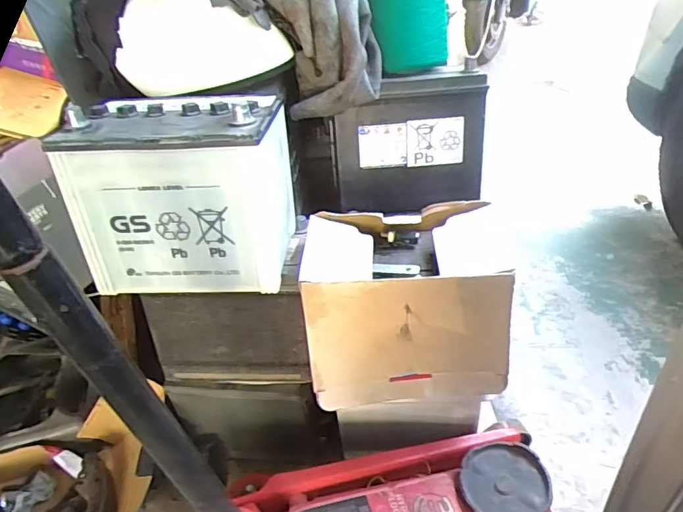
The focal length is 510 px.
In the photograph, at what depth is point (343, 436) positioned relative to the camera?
0.794 m

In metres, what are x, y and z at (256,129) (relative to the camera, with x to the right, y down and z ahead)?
(-0.085, -0.127, 0.511)

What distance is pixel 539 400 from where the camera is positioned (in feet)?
3.011

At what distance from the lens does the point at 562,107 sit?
2.151 metres

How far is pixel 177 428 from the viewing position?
1.450ft

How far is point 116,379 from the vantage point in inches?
14.49

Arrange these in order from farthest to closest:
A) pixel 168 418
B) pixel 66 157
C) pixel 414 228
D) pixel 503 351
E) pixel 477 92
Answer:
1. pixel 477 92
2. pixel 414 228
3. pixel 503 351
4. pixel 66 157
5. pixel 168 418

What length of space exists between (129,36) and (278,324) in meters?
0.402

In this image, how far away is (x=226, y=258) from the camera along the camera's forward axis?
1.895 ft

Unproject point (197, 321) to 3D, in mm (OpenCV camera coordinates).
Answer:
(-192, 87, 671)

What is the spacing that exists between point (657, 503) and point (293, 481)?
48.8 cm

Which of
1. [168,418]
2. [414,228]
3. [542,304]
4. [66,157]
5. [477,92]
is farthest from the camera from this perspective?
[542,304]

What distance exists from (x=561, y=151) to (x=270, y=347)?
61.58 inches

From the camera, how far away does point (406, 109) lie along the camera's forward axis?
2.398 ft

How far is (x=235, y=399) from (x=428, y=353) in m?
0.330

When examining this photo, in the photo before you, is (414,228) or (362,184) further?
(362,184)

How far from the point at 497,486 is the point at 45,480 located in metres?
0.688

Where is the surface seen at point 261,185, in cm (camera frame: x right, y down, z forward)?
(-9.0, -8.0, 57.0)

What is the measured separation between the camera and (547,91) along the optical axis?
7.378 ft

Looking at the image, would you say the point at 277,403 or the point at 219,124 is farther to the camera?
the point at 277,403

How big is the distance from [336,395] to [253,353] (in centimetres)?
15.3

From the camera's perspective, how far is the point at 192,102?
1.909 feet

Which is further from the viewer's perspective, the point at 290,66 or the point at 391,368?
the point at 290,66
